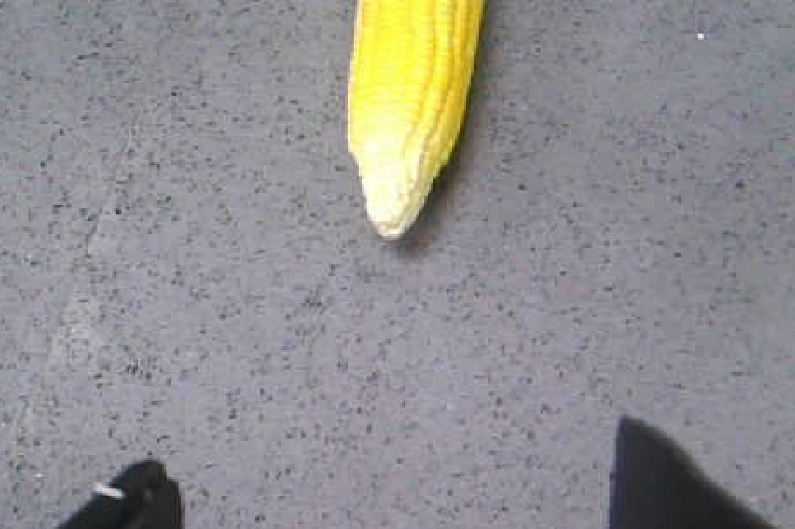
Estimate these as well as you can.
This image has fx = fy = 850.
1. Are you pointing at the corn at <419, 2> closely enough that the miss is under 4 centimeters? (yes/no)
no
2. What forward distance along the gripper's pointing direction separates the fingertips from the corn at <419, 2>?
23.0 centimeters
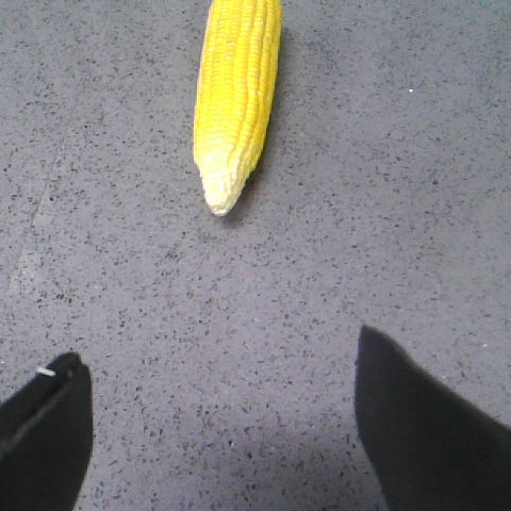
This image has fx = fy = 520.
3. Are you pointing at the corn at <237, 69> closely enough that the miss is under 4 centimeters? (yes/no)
no
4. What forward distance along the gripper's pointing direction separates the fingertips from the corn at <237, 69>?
23.0 centimeters
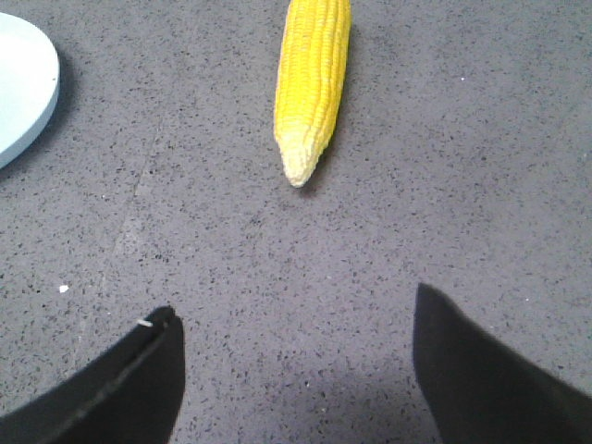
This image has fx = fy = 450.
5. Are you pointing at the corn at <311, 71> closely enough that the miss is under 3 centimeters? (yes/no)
no
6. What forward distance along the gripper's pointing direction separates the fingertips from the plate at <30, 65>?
27.8 centimeters
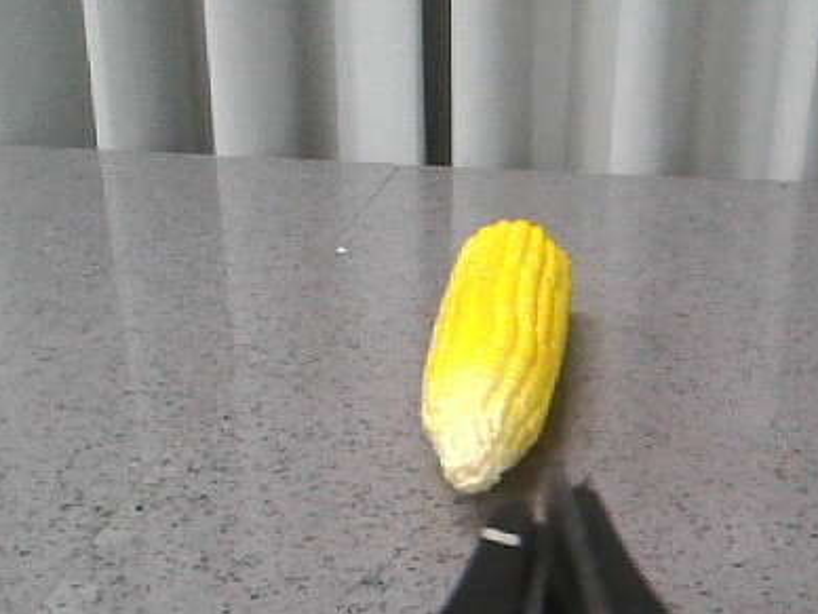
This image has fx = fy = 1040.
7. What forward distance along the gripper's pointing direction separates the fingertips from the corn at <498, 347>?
21.2 centimeters
